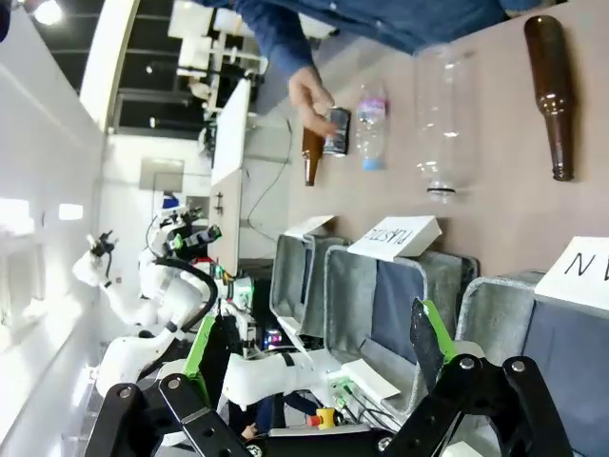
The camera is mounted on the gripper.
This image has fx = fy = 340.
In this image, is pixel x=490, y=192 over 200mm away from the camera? Yep
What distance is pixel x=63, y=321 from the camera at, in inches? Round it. 129in
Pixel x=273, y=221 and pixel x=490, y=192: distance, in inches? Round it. 85in
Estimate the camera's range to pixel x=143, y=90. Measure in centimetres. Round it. 481cm
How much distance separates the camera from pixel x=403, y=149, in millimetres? 599mm
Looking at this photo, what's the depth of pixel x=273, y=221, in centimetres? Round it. 252cm
